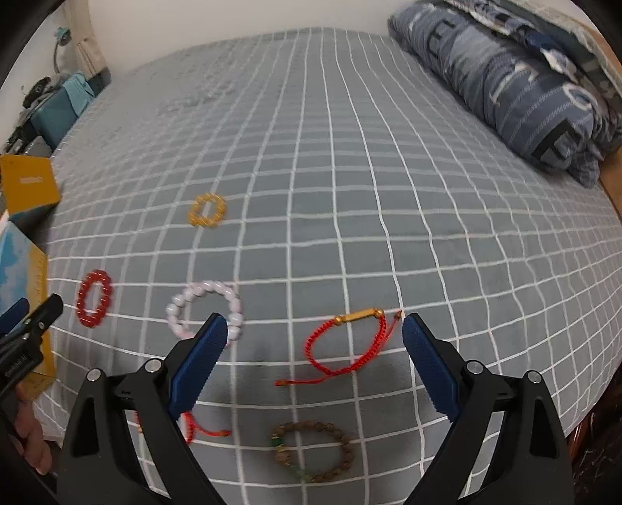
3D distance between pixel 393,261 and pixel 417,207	81 millimetres
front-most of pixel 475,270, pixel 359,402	pixel 359,402
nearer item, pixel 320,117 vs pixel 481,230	pixel 481,230
